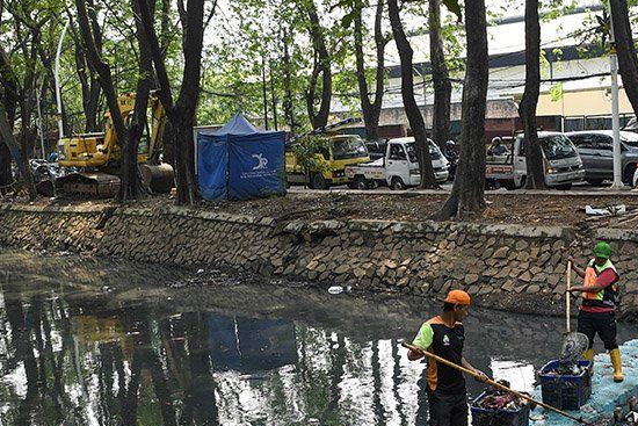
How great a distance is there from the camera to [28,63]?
32747mm

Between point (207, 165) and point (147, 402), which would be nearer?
point (147, 402)

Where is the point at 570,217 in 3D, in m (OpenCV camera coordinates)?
(4.08, 0.09, 16.60)

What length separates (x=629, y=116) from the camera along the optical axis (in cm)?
3552

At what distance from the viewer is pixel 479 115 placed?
56.4ft

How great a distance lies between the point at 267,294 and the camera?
57.9 feet

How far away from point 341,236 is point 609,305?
9583mm

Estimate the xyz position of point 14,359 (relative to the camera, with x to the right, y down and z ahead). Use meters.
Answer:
(-4.26, 2.04, 13.58)

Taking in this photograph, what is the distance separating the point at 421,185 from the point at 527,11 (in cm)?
480

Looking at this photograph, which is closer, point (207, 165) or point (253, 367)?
point (253, 367)

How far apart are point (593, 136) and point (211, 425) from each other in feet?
62.0

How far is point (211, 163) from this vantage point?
23530mm

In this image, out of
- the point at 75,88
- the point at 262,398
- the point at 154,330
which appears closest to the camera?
the point at 262,398

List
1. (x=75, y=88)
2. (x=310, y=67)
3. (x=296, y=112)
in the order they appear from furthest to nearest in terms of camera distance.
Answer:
(x=75, y=88), (x=296, y=112), (x=310, y=67)

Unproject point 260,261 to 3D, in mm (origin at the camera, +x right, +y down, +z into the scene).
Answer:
(-1168, 970, 19679)

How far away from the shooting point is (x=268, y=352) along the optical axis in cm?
1315

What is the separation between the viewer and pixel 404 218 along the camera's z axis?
18543 mm

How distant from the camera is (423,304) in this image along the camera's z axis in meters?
15.8

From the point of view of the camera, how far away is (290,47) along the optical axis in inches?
1434

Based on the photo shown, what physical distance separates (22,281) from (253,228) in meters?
5.19

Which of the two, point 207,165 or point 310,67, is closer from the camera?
point 207,165

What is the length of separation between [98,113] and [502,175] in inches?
791

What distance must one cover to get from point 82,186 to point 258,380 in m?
18.7
